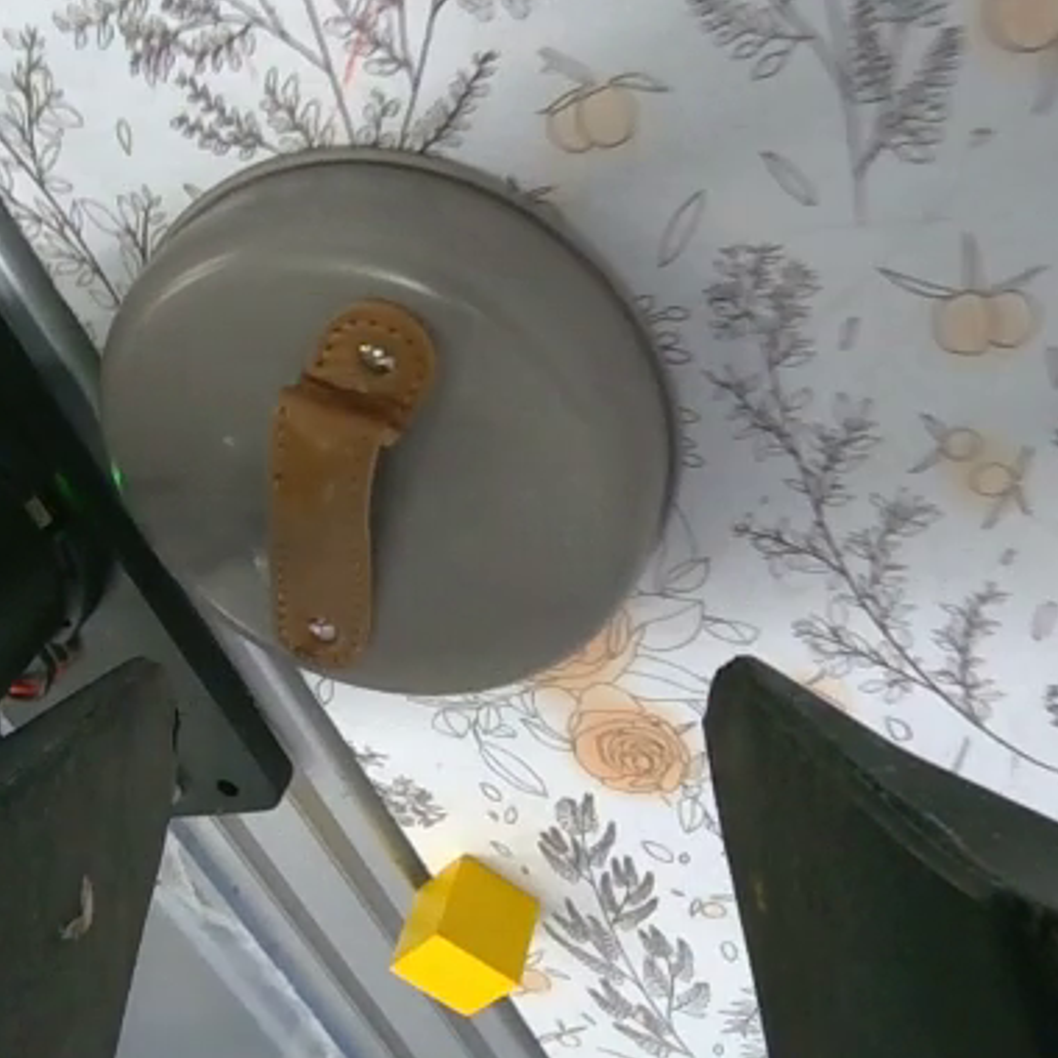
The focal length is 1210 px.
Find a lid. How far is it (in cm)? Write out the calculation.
Position in the image: (508, 380)
Opposite edges: (156, 248), (628, 597)
Size in the image = sqrt((628 - 156)^2 + (597 - 248)^2) = 587 px
Real size ≈ 10.3 cm
Depth = focal length * real size / size in the image = 1210 * 10.3 / 587 = 21.2 cm
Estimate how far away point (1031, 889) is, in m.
0.07
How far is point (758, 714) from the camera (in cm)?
12.5
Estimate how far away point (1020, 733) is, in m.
0.24
